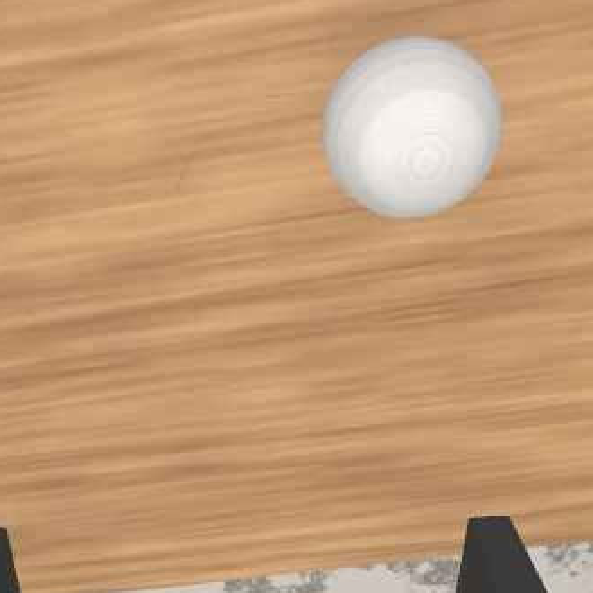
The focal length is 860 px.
Straight-line range from the fingertips to the ball: 11.5cm.
Comparing distances from the fingertips to the point at x=311, y=525 and to the point at x=311, y=123, the shorter one belongs to the point at x=311, y=123.
